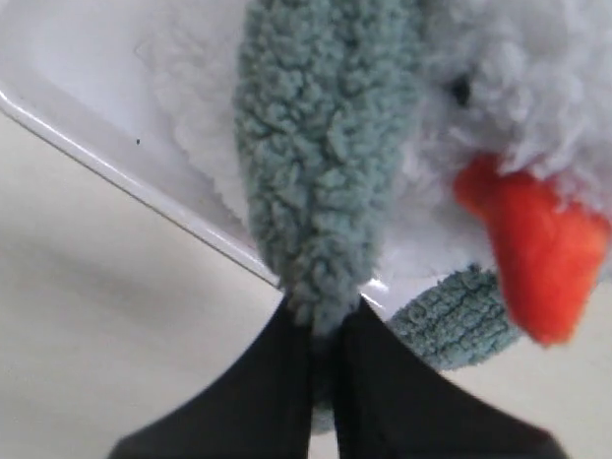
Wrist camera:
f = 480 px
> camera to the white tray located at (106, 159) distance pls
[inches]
7.9in.
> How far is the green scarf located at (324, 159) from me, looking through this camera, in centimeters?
9.7cm.
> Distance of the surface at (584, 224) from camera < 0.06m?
No.
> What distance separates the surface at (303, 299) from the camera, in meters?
0.097m.
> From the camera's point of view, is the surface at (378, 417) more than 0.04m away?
Yes.
